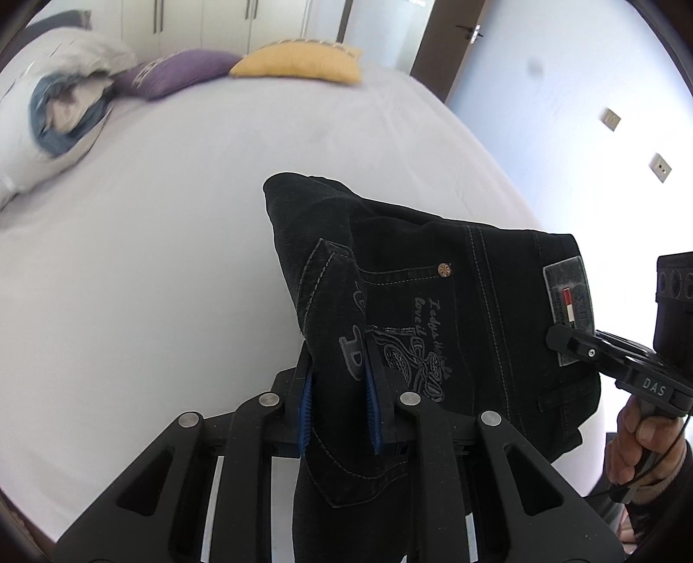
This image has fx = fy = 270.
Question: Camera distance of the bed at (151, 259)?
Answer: Close to 24.2 centimetres.

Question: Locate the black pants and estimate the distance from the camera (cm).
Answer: (432, 282), 15.6 centimetres

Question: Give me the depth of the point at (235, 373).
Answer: 20.4 centimetres, roughly.

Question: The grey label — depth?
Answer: The depth is 15.8 centimetres.

